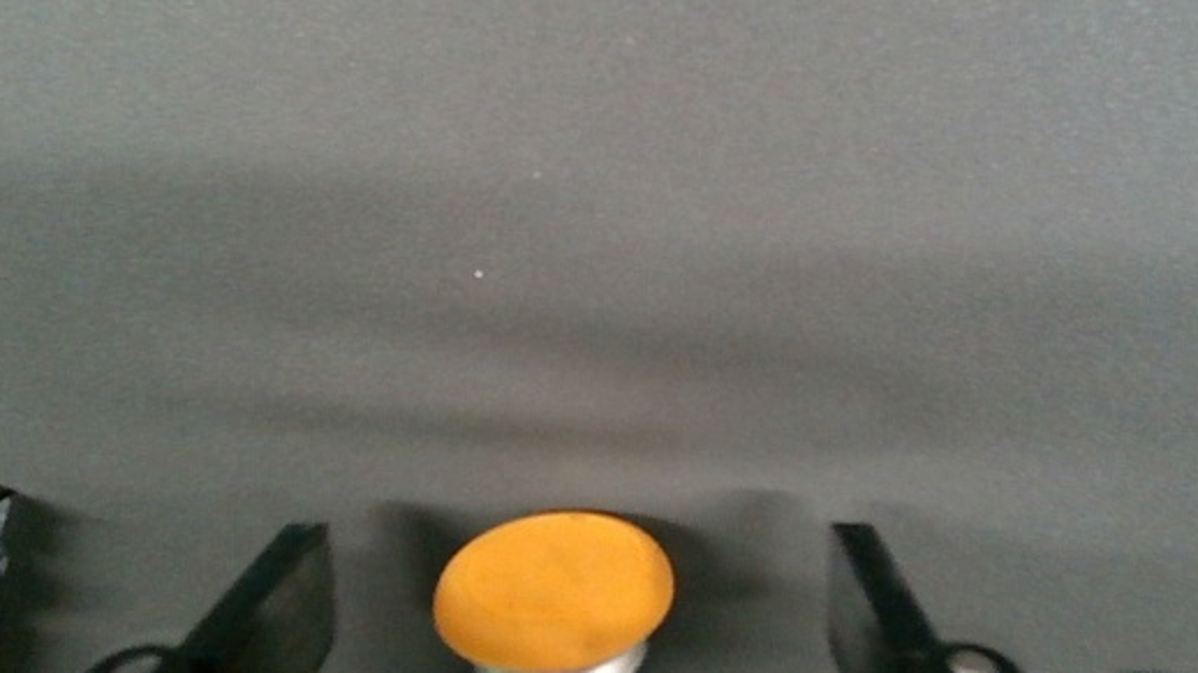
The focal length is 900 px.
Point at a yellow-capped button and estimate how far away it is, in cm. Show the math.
Position in the image: (556, 593)
Opposite edges: (436, 623), (669, 565)
Apparent span = sqrt((669 - 436)^2 + (623 - 565)^2) = 240 px
Real span ≈ 4.0 cm
Depth = focal length * real span / apparent span = 900 * 4.0 / 240 = 15.0 cm
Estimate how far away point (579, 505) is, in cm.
16.5
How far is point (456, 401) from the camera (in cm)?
16.2
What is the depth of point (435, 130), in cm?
15.3
